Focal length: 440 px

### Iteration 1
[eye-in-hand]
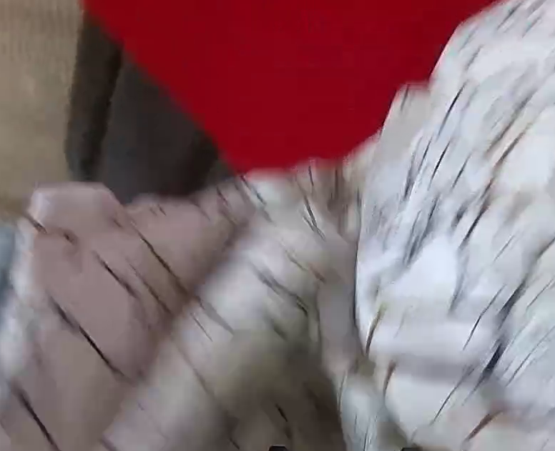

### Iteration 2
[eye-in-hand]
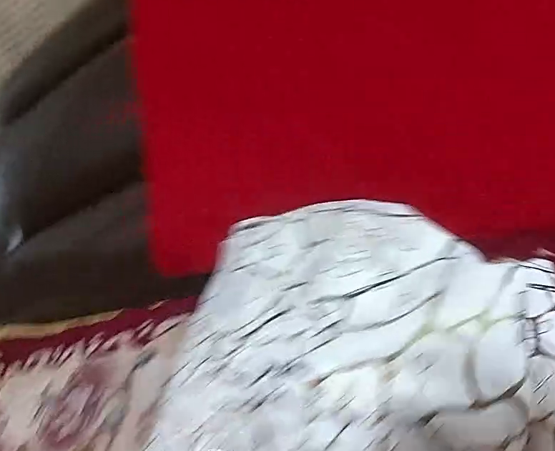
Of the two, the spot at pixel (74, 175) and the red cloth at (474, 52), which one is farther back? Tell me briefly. My answer is the spot at pixel (74, 175).
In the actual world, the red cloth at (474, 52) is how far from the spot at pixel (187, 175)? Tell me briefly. It's about 13.4 in.
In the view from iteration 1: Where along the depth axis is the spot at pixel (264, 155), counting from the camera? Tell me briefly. Roughly 19.2 in from the viewpoint.
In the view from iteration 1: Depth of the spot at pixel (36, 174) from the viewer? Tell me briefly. That's 44.6 in.
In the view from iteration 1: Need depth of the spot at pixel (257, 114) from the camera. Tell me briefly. Approximately 18.5 in.
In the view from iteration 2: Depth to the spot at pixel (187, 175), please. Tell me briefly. About 20.3 in.
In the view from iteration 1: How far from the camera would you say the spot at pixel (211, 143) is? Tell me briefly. About 23.0 in from the camera.
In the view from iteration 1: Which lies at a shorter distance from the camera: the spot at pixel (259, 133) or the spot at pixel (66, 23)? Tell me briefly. The spot at pixel (259, 133) is closer.
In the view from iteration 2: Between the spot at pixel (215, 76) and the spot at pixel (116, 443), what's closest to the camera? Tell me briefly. Looks like the spot at pixel (116, 443).
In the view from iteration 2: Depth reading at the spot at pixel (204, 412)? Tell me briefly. The camera is 7.6 in from the spot at pixel (204, 412).
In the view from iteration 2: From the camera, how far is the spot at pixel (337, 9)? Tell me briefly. It's roughly 17.5 in from the lens.
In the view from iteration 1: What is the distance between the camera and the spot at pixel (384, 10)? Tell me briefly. 13.0 in, roughly.
